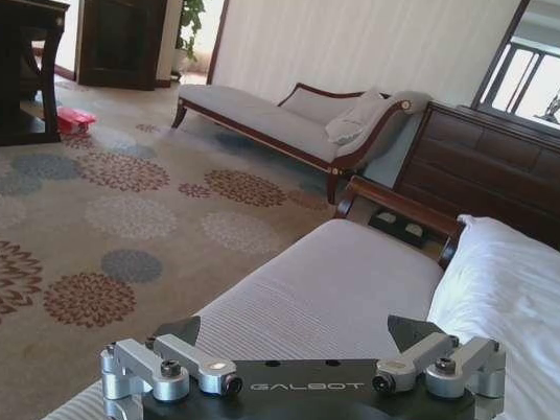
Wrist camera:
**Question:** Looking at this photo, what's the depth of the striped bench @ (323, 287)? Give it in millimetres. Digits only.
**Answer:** 1105

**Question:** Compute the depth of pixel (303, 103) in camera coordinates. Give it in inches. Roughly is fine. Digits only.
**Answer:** 144

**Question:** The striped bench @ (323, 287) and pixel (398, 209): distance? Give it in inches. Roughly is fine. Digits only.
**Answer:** 23

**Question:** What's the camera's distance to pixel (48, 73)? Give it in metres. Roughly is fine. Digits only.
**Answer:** 2.41

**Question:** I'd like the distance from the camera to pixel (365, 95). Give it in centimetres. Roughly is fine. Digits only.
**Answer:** 333

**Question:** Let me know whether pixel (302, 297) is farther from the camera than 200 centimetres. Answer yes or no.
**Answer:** no

